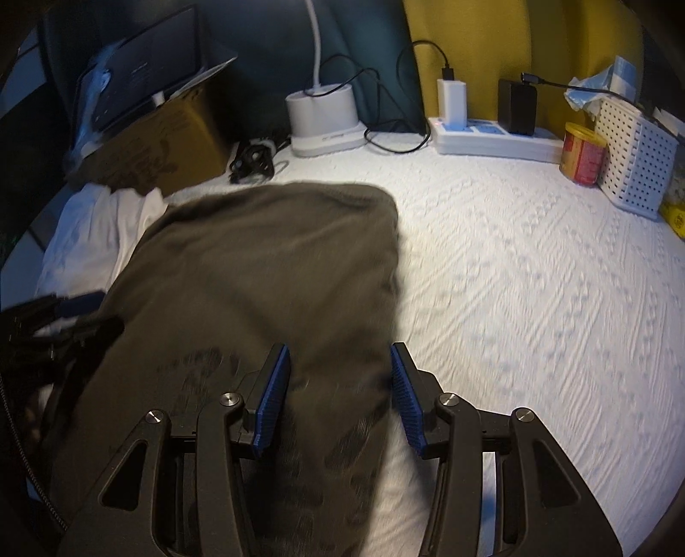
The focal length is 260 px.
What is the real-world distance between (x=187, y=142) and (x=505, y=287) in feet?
1.190

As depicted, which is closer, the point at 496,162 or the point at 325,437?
the point at 325,437

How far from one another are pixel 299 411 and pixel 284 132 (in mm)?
373

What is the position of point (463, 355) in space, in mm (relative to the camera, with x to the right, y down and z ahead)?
(61, 38, 117)

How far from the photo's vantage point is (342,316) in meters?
0.126

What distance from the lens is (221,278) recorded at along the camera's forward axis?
0.159m

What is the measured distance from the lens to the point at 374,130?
12.68 inches

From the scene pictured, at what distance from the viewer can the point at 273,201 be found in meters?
0.191

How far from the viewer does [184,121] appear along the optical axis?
9.35 inches

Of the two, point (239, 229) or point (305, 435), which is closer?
point (305, 435)

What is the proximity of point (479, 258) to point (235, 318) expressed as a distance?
0.153 m

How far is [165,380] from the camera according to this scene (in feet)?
0.383

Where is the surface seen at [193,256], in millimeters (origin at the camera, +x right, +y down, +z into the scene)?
(-110, -18, 178)

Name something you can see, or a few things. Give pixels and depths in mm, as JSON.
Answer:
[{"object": "white textured tabletop", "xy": [535, 274], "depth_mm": 136}]

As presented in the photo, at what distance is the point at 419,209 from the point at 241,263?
138 mm

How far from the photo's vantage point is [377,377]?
0.339 feet

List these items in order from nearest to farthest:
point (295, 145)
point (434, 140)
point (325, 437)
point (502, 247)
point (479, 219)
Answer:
point (325, 437), point (502, 247), point (479, 219), point (434, 140), point (295, 145)

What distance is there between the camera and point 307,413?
10.0 cm
